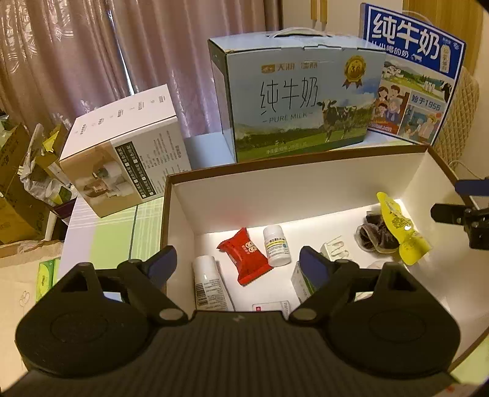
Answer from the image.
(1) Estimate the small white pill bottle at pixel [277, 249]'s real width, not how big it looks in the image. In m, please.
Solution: 0.027 meters.
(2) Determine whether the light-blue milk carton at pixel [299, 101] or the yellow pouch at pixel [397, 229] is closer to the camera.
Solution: The yellow pouch.
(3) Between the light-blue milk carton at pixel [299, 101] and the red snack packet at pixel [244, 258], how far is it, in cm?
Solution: 23.2 centimeters.
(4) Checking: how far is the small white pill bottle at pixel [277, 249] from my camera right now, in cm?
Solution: 26.3 centimeters.
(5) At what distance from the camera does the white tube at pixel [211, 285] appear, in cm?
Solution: 24.0 centimeters.
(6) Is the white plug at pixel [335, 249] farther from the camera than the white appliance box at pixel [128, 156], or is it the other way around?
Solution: The white appliance box.
